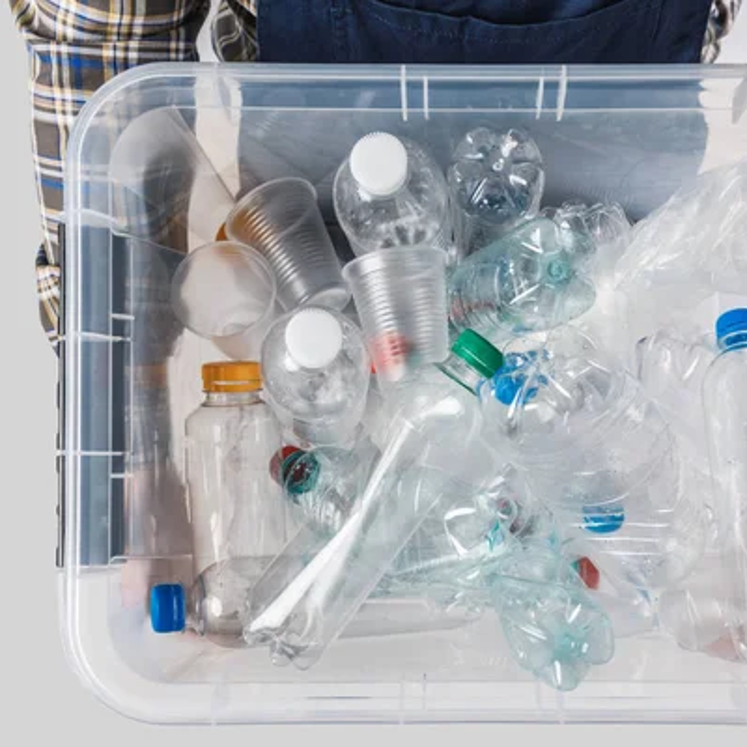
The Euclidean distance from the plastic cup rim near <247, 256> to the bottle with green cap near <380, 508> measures 7.4 inches.
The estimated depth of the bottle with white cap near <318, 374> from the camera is 29.1 inches.
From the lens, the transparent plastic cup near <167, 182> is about 31.1 inches away.
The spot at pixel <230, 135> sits 30.7 inches from the camera.
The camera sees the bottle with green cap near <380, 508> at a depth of 29.6 inches.
